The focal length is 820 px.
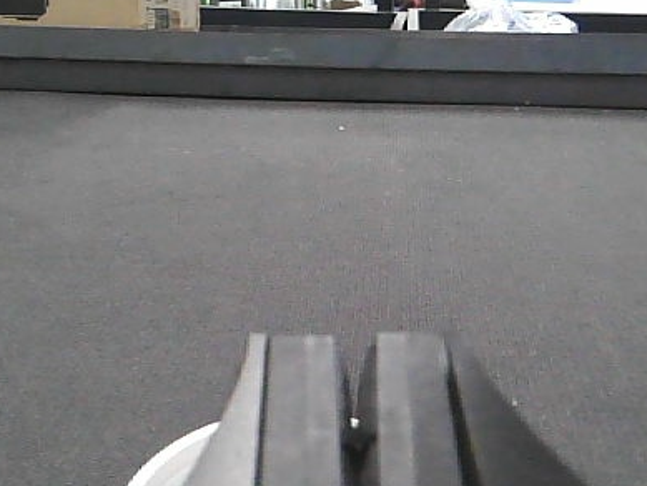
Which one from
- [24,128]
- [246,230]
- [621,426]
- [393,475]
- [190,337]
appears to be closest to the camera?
[393,475]

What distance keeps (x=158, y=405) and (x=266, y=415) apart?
0.327m

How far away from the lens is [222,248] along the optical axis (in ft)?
1.878

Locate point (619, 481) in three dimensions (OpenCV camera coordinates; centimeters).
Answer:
(12.4, 10.0, 35.4)

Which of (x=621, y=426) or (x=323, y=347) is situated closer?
(x=323, y=347)

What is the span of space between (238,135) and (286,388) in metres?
0.729

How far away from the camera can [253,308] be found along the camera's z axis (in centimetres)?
49.4

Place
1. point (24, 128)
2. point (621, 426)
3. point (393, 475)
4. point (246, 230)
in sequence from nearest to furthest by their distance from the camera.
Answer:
1. point (393, 475)
2. point (621, 426)
3. point (246, 230)
4. point (24, 128)

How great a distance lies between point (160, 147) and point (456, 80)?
34.2 centimetres

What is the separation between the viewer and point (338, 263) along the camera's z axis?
548 mm

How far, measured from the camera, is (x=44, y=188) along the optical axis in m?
0.681

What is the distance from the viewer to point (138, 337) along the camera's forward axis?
468 mm

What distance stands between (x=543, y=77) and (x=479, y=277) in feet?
1.465

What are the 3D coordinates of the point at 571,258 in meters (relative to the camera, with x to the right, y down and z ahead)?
(0.166, 0.011, 0.551)

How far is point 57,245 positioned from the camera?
57.9 cm

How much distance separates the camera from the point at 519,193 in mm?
659

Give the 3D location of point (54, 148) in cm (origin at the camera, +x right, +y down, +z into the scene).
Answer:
(-25.0, -8.8, 77.6)

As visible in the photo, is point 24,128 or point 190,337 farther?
point 24,128

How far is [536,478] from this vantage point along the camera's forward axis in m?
0.084

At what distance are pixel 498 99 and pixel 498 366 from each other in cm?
53.7

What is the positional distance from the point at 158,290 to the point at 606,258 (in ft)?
0.962

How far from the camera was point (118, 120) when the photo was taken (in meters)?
0.862

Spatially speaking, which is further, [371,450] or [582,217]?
[582,217]
